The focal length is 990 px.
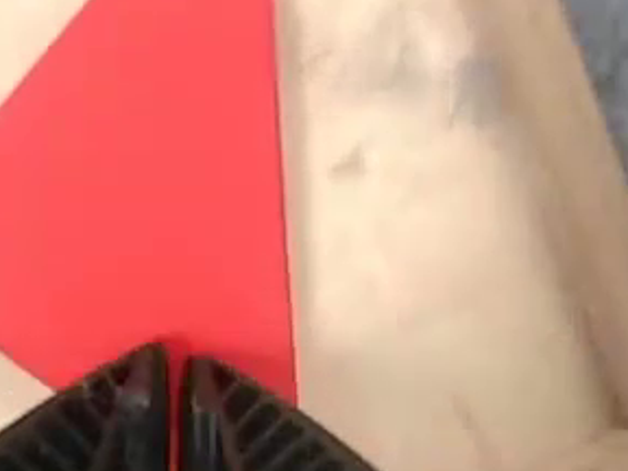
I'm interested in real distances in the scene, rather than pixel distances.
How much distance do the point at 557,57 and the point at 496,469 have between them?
5.7 cm

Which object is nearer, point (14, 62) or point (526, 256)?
point (14, 62)

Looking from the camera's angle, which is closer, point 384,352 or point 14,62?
point 14,62

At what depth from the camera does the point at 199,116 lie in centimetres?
12.1

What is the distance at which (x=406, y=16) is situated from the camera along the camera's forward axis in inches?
5.01

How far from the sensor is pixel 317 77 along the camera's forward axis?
12.7 centimetres

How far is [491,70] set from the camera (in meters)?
0.128

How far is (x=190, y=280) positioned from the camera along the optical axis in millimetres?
125

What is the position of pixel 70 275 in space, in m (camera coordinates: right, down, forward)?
(-0.030, 0.005, 0.121)

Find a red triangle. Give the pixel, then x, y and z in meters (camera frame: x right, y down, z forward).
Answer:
[147,177], at (-0.021, -0.007, 0.121)

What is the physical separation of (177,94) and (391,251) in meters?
0.036

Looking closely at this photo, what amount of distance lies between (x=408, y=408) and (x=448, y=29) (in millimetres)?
51

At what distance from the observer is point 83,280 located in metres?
0.122

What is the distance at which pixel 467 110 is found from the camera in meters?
0.132

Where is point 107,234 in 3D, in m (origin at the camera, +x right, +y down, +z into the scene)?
(-0.026, 0.000, 0.121)

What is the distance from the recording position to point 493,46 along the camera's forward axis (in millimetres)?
127
